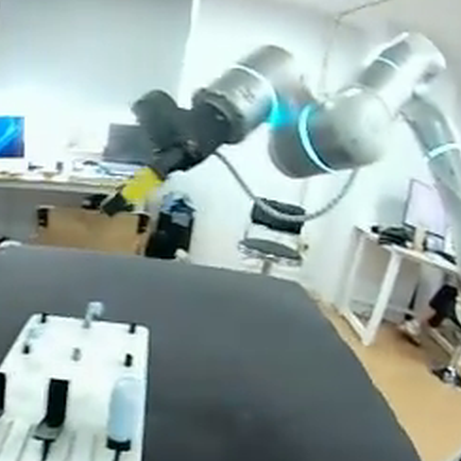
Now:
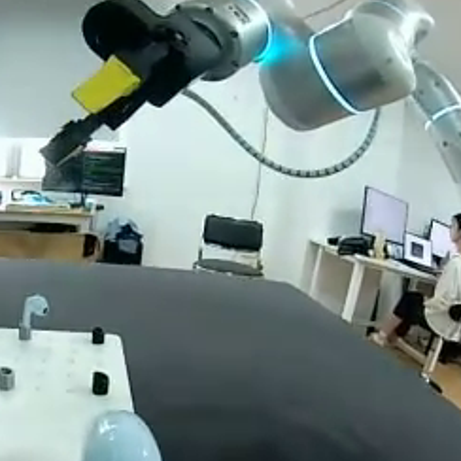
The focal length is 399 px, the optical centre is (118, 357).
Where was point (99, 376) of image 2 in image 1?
[128, 356]
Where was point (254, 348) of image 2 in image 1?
[236, 341]
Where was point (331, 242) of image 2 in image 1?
[373, 230]
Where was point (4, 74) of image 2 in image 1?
[65, 49]
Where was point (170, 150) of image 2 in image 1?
hidden
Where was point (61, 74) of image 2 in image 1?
[121, 52]
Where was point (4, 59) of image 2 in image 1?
[65, 35]
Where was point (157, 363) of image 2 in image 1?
[166, 348]
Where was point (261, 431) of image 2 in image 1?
[215, 396]
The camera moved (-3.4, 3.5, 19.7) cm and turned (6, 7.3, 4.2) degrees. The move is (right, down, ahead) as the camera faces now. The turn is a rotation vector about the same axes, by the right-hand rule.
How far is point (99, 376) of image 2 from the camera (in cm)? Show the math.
In image 1: (128, 356)
Lens distortion: small
Without the rotation = (128, 356) rotated by (-6, -7.3, -4.2) degrees = (78, 399)
Parallax in y = 399 - 376 = 23 px
Pixels from centre = 399 - 357 = 42 px
Depth = (focal length × move down - pixels from centre × move ahead) / parallax = (399 × 3.5 - 42 × 19.7) / 23 = (1396.5 - 827.4) / 23 = 569.1 / 23 = 24.7 cm
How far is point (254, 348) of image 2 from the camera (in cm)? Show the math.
In image 1: (236, 341)
Lens distortion: too large to triangulate
Depth ≈ 36.8 cm
